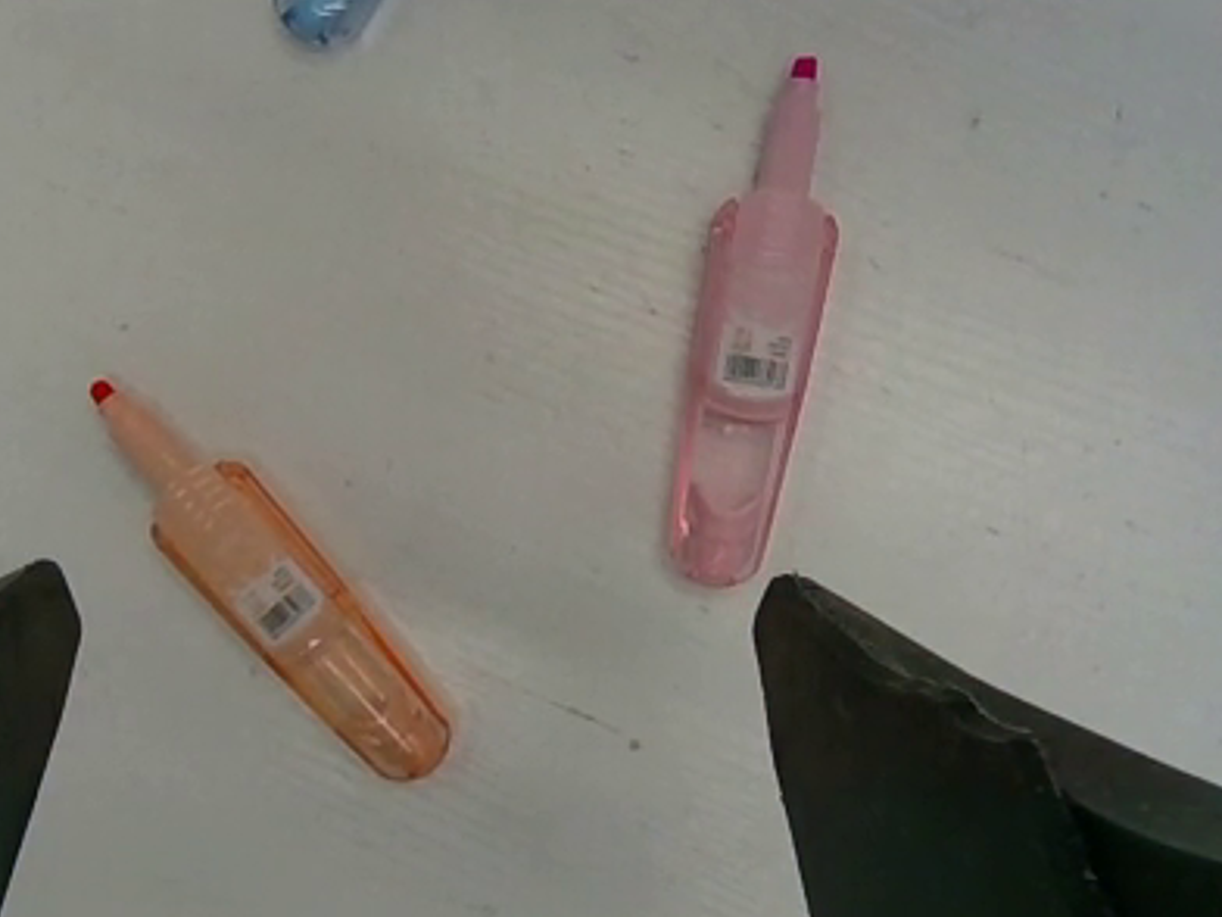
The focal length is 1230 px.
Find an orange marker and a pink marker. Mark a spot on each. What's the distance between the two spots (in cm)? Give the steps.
Orange marker: pixel (222, 528), depth ≈ 27.5 cm
Pink marker: pixel (768, 257), depth ≈ 26.2 cm
Offset across the image ≈ 13.3 cm
Depth offset = 27.5 − 26.2 = 1.3 cm
Distance = √(offset across the image² + depth offset²) = √(13.3² + 1.3²) = 13.4 cm
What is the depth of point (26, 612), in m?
0.136
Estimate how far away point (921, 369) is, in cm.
27.1
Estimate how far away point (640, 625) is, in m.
0.279
